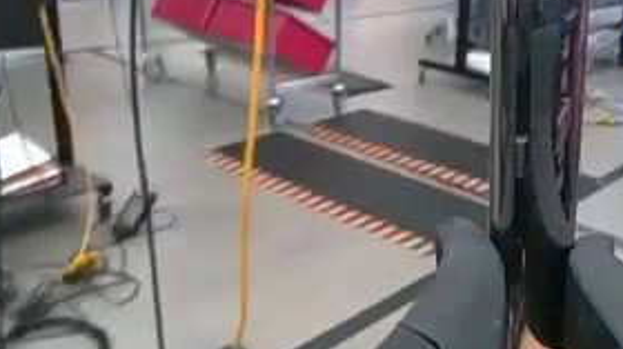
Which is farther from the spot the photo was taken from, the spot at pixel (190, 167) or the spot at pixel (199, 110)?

The spot at pixel (199, 110).

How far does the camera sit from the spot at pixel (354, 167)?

3.12 m.

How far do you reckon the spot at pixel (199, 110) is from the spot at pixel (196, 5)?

0.53 m.

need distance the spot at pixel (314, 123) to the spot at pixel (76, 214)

1.26 m.

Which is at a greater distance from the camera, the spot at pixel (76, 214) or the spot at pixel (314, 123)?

The spot at pixel (314, 123).

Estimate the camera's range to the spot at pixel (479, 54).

4.30 m.

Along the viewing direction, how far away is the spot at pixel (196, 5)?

3.84 m.

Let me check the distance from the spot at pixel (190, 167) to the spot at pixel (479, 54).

2.02 m.

